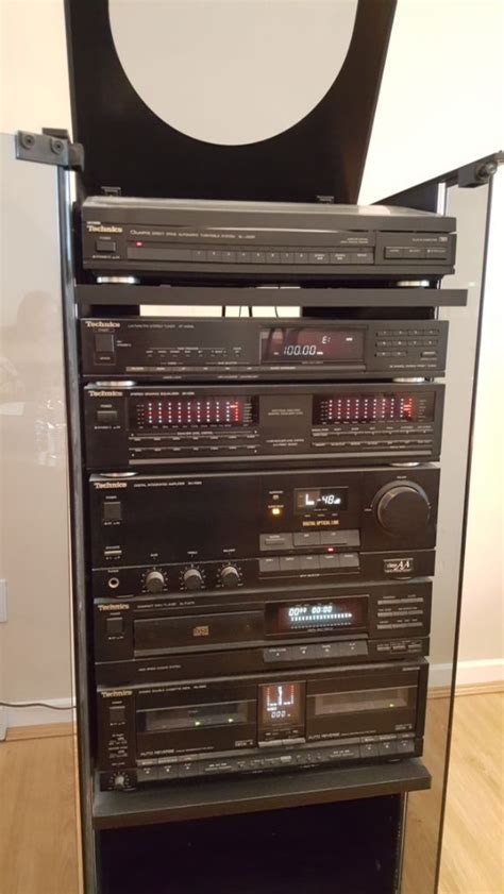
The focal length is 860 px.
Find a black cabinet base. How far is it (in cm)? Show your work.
Location: (256, 794)
Endpoints: (94, 813), (429, 775)
Span in the image = sqrt((429 - 94)^2 + (813 - 775)^2) = 337 px
True span ≈ 43.6 cm
Distance from the camera = focal length * true span / span in the image = 860 * 43.6 / 337 = 111.3 cm
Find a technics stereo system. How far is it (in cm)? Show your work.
Location: (261, 490)
Endpoints: (248, 775), (269, 205)
Span in the image = sqrt((269 - 248)^2 + (775 - 205)^2) = 570 px
True span ≈ 71.5 cm
Distance from the camera = focal length * true span / span in the image = 860 * 71.5 / 570 = 107.9 cm
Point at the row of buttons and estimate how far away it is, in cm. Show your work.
Location: (276, 760)
Endpoints: (138, 775), (413, 745)
Span in the image = sqrt((413 - 138)^2 + (775 - 745)^2) = 277 px
True span ≈ 36.4 cm
Distance from the camera = focal length * true span / span in the image = 860 * 36.4 / 277 = 113.0 cm
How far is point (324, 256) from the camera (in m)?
1.039
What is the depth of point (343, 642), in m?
1.141
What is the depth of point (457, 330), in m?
1.126
